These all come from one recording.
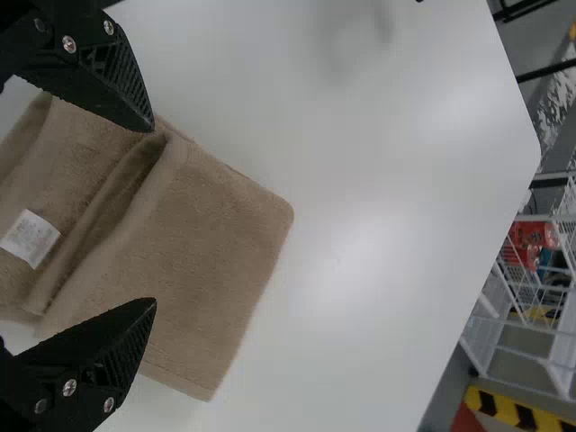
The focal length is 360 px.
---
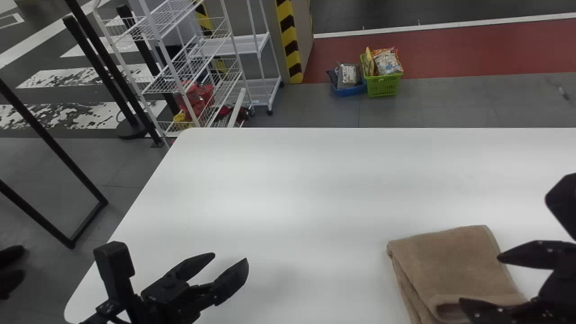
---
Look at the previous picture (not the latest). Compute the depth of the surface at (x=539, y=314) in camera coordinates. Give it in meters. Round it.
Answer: 2.03
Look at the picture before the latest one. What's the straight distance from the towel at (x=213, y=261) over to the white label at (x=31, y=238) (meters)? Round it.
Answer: 0.12
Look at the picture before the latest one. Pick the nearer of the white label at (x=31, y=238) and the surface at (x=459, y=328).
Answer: white label at (x=31, y=238)
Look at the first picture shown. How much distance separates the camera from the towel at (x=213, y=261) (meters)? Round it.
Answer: 0.28
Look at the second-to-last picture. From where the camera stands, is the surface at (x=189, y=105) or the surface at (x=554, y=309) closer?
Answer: surface at (x=189, y=105)
